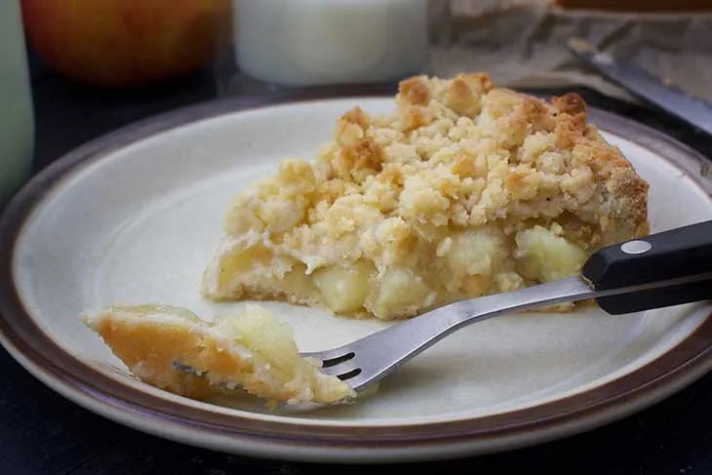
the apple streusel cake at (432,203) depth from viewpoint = 37 cm
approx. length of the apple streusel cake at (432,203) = 11 cm
